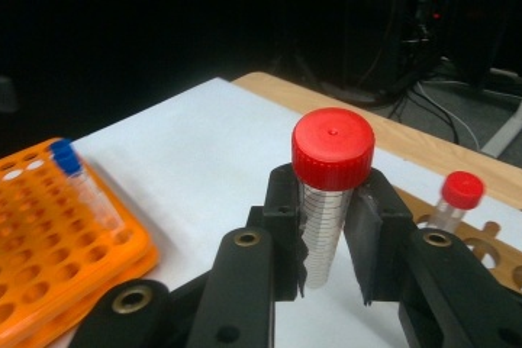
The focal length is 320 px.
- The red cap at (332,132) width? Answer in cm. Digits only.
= 2.1
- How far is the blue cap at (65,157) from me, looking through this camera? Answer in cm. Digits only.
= 24.7
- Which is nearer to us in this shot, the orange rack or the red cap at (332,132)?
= red cap
